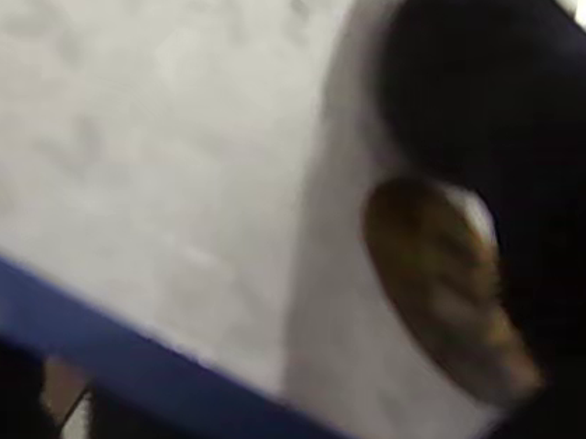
Question: What's the depth of the point at (234,415) in this frame? No need to be exact.
Answer: I'd say 82 mm.

Question: At what distance from the camera does the point at (533,168) appear? No need to be exact.
Answer: The point at (533,168) sits about 76 mm away.

Question: Along the viewing direction, how far away is the point at (569,154)? No need to be exact.
Answer: 73 mm, roughly.

Question: Depth estimate for the point at (525,144), please. No need to be exact.
Answer: Depth: 77 mm.

